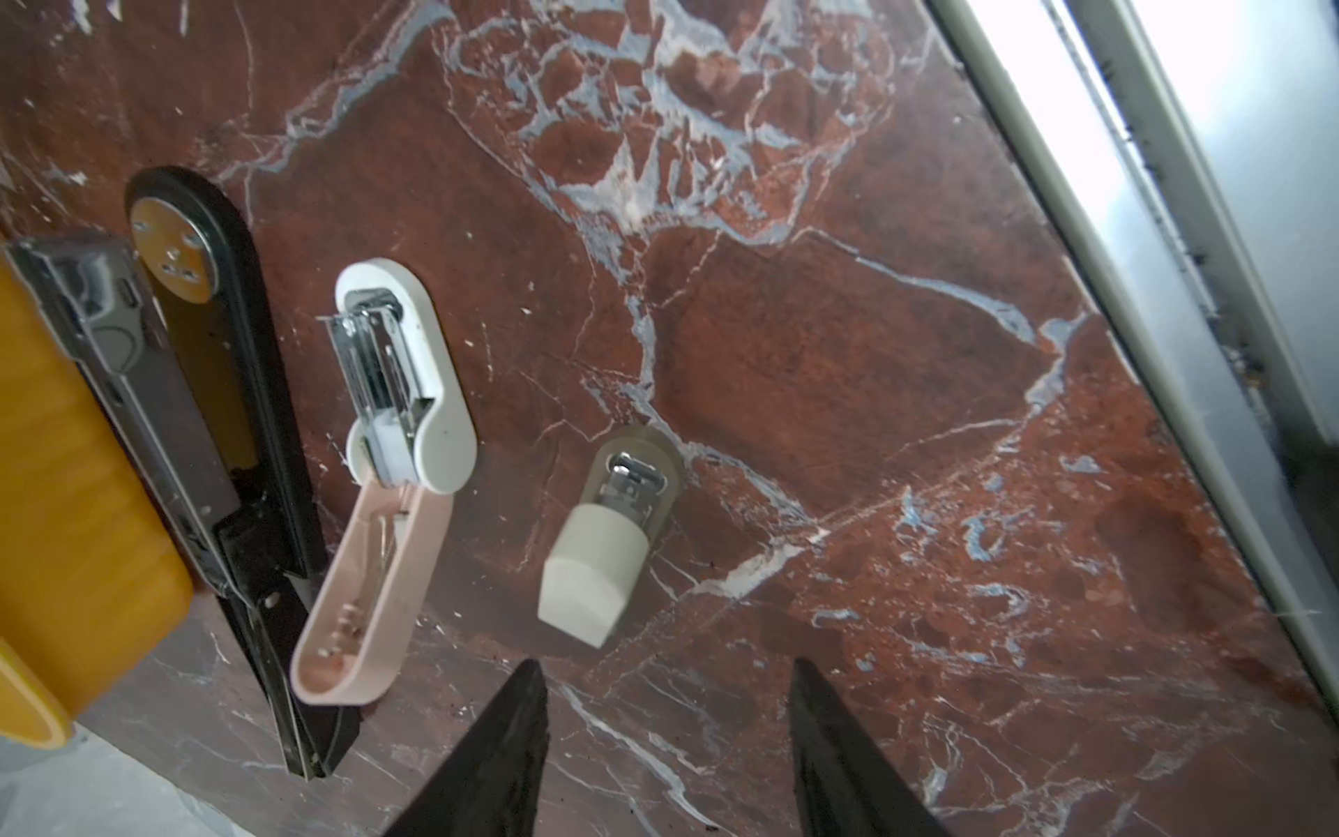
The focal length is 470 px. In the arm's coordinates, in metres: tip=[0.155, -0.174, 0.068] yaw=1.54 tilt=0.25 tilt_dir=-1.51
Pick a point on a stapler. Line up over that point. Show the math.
Stapler: pixel (405, 377)
Going straight down, the gripper lands at: (713, 490)
Gap right in the image: about -0.091 m
Gap up in the image: about 0.033 m
Image right, in the arm's axes = (cos(yaw), sin(yaw)) = (cos(1.54), sin(1.54)) = (0.031, 1.000)
Image up, in the arm's axes = (-sin(yaw), cos(yaw)) = (-1.000, 0.031)
Move = gap right * image right + gap up * image up = -0.091 * (0.031, 1.000) + 0.033 * (-1.000, 0.031) = (-0.036, -0.090) m
Target = tip + move = (0.155, -0.174) + (-0.036, -0.090) = (0.119, -0.264) m
Length of the move = sqrt((-0.036)^2 + (-0.090)^2) = 0.097 m
Lined up before moving (within 0.02 m)? 0.097 >= 0.02, so no
